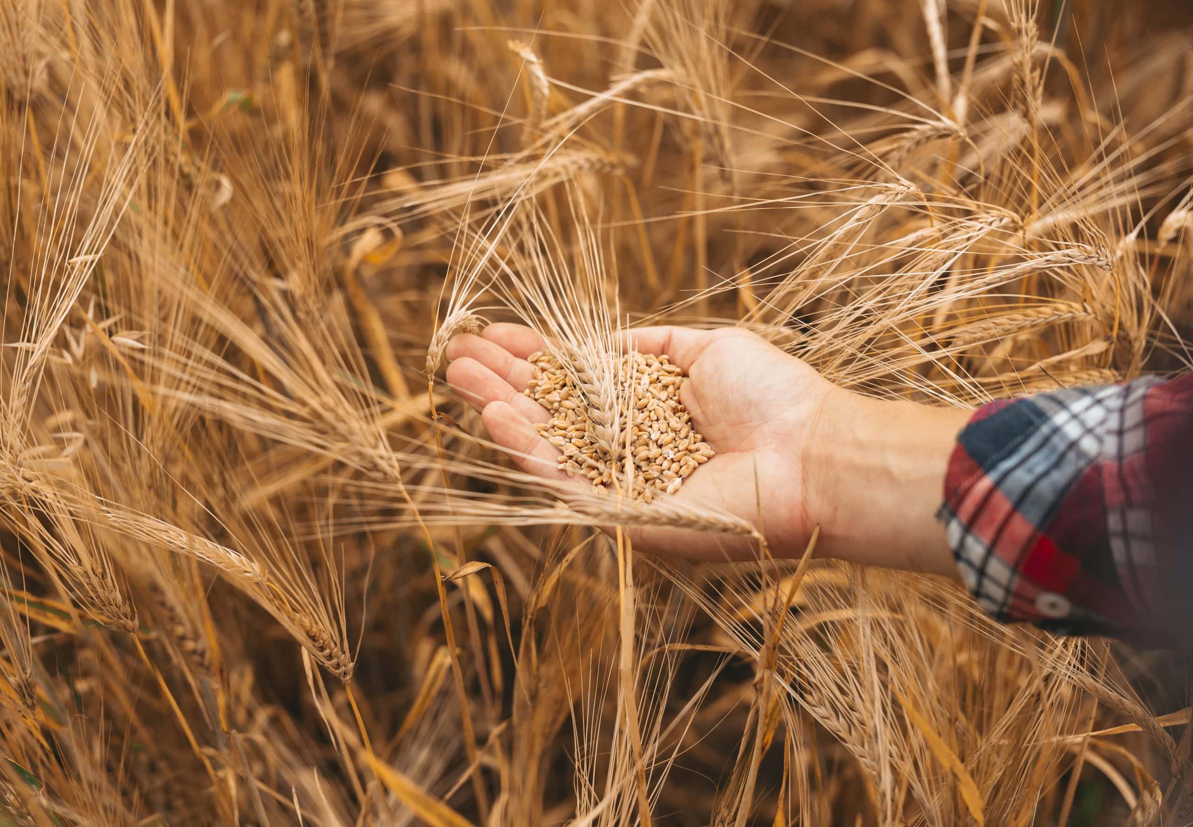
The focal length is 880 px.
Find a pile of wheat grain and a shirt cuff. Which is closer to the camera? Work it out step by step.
Pile of wheat grain: pixel (641, 434), depth ~ 42.6 cm
Shirt cuff: pixel (1052, 510), depth ~ 34.3 cm
Depths: 34.3 < 42.6
Closer: shirt cuff
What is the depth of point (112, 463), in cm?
41.9
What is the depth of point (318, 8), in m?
0.45
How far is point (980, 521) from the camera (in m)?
0.35
